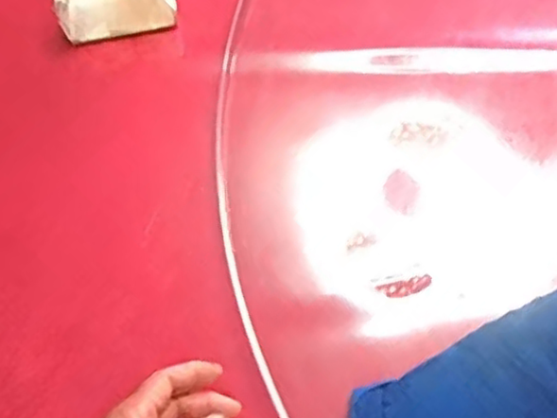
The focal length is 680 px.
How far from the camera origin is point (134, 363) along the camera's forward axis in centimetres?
53.4

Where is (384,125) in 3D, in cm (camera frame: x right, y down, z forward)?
(9.3, -7.3, 59.0)

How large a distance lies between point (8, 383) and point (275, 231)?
22.6 cm

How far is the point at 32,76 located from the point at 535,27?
0.46 metres

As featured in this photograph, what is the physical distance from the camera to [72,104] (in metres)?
0.61

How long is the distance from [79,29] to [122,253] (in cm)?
21.7

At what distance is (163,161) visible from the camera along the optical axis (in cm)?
58.3

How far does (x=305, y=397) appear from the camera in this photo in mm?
506

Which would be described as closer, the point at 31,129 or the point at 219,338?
the point at 219,338

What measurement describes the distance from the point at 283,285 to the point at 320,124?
0.14 metres

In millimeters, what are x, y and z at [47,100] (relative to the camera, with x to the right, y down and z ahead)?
(-200, -95, 611)

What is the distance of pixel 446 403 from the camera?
48.0 centimetres

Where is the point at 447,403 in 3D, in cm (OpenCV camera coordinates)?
(12.0, 13.6, 48.1)

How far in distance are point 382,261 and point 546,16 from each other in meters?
0.29

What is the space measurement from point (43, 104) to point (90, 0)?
100 millimetres

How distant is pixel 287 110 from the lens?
594 millimetres

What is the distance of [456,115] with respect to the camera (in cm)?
59.0

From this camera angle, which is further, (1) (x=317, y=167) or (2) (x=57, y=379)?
(1) (x=317, y=167)

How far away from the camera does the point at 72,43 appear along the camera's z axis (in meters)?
0.63

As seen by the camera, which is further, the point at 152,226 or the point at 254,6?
the point at 254,6

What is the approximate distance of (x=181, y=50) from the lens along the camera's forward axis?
0.63m
